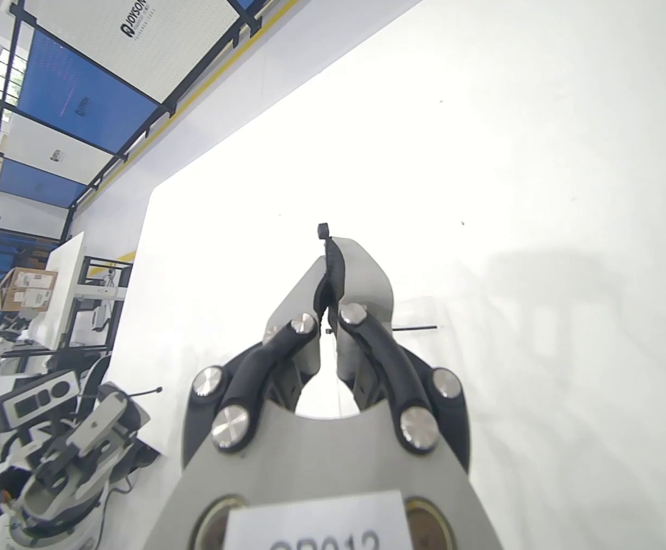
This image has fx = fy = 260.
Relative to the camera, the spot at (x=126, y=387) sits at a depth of 553 millimetres.
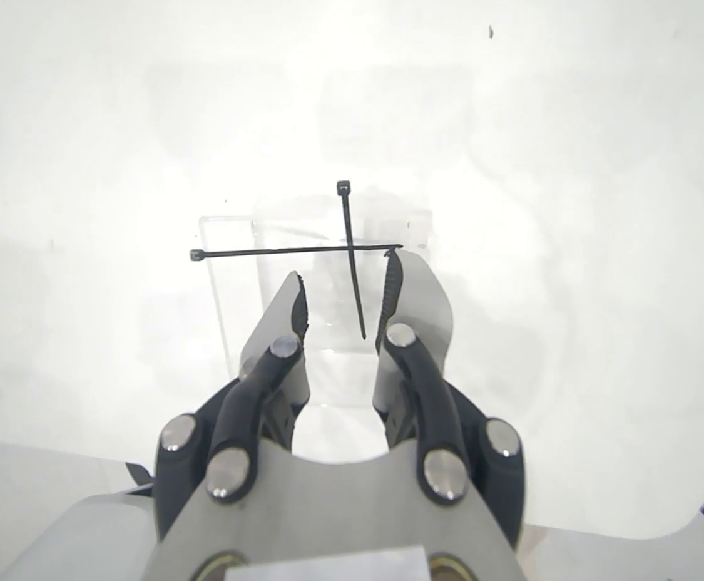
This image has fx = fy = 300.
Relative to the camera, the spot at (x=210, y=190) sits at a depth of 148 millimetres.
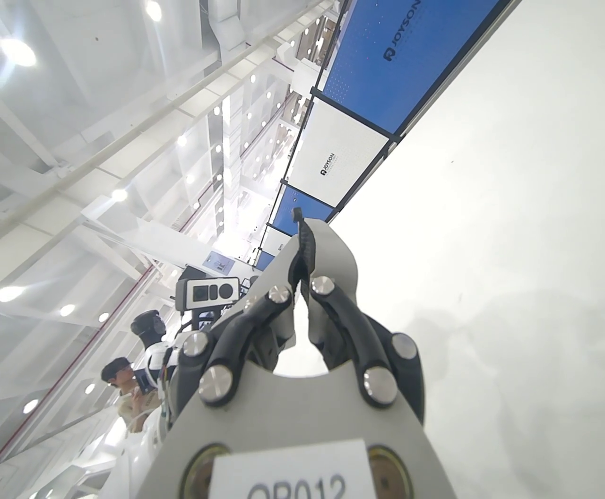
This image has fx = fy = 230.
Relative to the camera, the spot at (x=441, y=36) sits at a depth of 1678 millimetres.
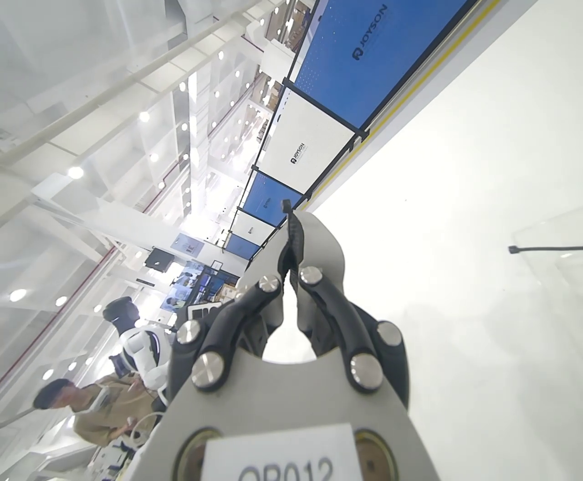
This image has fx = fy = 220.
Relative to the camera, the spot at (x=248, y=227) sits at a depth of 4686 millimetres.
